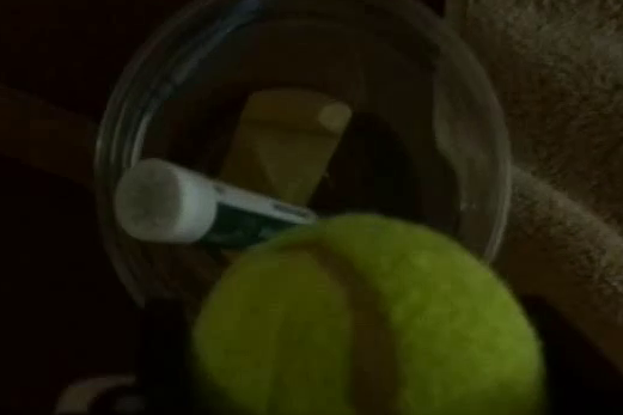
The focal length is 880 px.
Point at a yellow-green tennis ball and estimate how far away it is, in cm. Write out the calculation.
Pixel: (366, 346)
Edge pixels: (195, 371), (542, 376)
Apparent span = √((542 − 195)² + (376 − 371)²) = 347 px
Physical span ≈ 5.4 cm
Depth = focal length × physical span ÷ apparent span = 880 × 5.4 ÷ 347 = 13.7 cm
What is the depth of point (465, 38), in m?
0.30
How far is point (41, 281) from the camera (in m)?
0.31
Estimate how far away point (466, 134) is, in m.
0.28
